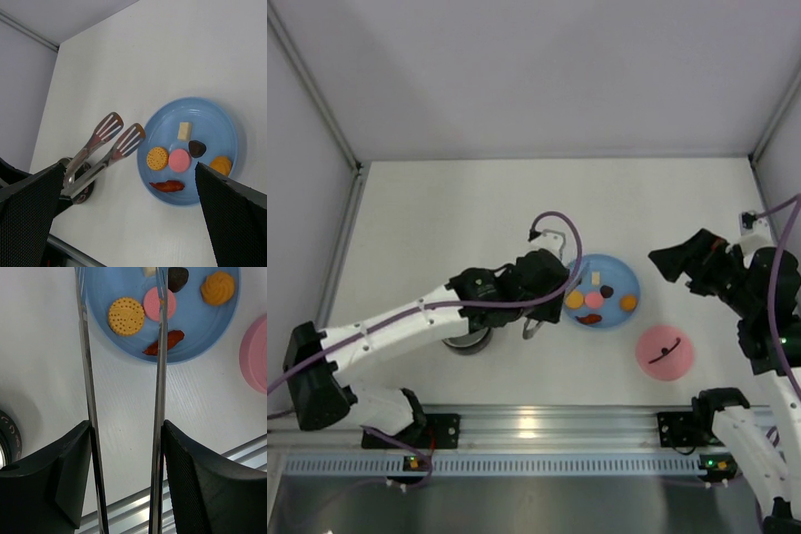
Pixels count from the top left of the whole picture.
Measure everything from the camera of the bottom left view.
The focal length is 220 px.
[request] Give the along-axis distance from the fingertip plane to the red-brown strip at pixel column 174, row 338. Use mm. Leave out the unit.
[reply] 163
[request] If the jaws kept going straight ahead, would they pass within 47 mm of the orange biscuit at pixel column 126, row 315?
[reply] Yes
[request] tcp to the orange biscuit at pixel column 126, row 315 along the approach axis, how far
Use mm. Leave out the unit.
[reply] 179
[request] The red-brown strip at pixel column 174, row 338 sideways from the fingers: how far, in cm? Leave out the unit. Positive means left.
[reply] -6.2
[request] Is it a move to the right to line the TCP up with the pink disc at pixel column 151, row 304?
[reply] Yes
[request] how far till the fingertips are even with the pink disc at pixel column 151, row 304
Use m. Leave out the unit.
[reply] 0.196
